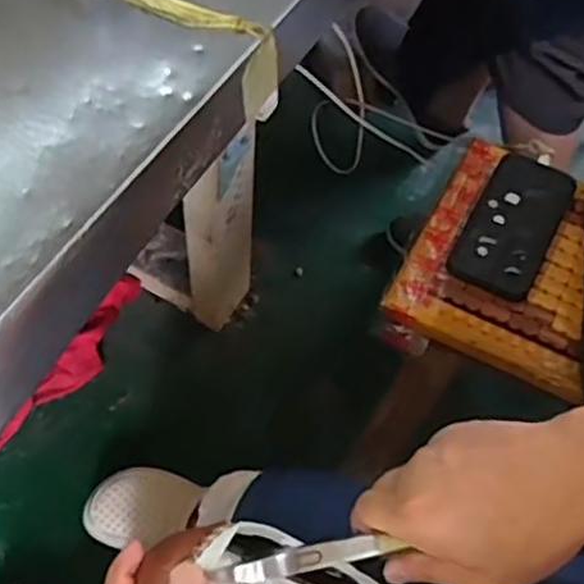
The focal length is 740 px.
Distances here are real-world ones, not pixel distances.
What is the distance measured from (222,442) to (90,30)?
2.463 ft

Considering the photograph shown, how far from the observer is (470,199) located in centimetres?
76.4

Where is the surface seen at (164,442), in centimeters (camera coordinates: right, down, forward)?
(-19.6, 23.1, 111.6)

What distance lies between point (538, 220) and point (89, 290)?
493mm

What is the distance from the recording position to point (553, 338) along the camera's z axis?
67.7cm

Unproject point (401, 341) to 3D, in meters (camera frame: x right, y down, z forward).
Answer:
(0.105, 0.048, 0.711)

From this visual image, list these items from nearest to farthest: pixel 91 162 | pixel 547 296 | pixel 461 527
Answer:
pixel 461 527 → pixel 91 162 → pixel 547 296

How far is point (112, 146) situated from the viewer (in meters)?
0.44

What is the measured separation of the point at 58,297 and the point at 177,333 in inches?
31.14

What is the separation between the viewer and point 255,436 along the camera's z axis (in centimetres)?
114.9

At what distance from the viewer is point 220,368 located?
3.885 ft

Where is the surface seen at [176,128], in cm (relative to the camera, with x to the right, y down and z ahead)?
(-7.1, -9.9, 45.3)

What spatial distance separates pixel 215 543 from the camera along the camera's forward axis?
1.278ft

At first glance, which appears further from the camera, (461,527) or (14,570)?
(14,570)

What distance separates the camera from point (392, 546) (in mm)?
381

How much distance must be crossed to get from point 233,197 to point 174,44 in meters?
0.44

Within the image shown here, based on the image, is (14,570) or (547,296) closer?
(547,296)

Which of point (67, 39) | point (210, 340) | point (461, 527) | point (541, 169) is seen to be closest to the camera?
point (461, 527)

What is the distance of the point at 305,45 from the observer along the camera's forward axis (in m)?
1.13

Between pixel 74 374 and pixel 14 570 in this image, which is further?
pixel 74 374

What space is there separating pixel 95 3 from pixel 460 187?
41.3 centimetres

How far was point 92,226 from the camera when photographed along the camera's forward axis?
0.41 meters

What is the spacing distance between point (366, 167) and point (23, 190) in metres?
1.02
